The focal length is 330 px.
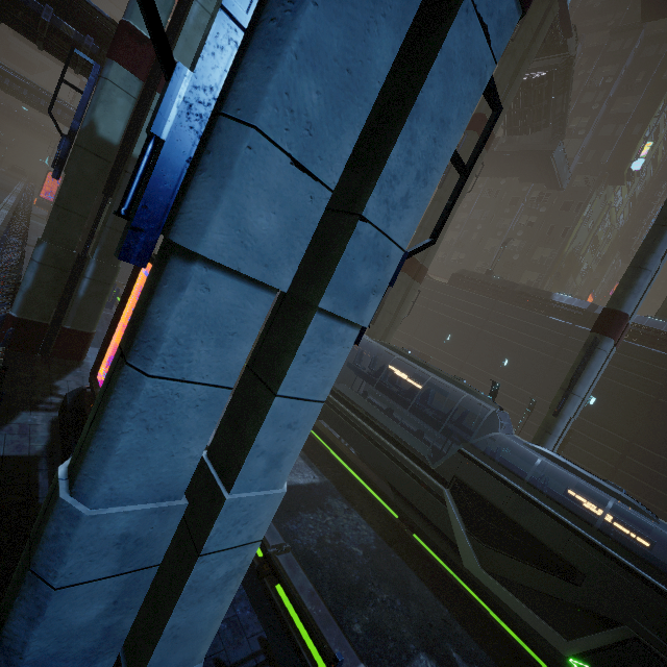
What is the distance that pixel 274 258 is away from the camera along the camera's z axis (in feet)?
8.46

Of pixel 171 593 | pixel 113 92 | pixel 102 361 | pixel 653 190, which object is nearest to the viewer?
pixel 171 593

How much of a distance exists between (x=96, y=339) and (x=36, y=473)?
858 centimetres

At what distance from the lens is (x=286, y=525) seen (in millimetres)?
10320

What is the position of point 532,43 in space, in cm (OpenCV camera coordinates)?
(1173, -1715, 1970)

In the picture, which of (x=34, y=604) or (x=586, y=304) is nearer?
(x=34, y=604)

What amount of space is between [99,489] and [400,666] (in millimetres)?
8998

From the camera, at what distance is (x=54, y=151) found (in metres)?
52.2

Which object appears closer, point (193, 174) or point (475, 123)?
point (193, 174)

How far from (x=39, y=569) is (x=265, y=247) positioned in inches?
116

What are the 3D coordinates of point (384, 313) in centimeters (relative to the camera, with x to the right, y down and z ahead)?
(311, -125, 2052)

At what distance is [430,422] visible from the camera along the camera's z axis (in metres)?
12.2

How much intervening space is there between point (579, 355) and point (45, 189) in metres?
72.5

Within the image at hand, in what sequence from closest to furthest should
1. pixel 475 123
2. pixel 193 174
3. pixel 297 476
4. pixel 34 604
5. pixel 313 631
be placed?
pixel 193 174, pixel 34 604, pixel 313 631, pixel 297 476, pixel 475 123

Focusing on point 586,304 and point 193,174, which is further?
point 586,304

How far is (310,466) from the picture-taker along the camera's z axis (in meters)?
14.4

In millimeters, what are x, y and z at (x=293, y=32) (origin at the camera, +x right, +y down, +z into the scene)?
(-251, -1882, 2088)

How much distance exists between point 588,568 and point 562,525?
3.18 feet

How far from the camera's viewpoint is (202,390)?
8.77ft

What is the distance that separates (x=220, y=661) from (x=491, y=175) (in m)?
44.6

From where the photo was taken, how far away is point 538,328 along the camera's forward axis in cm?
2634

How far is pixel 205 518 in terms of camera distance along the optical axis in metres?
3.36

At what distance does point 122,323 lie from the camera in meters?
8.70
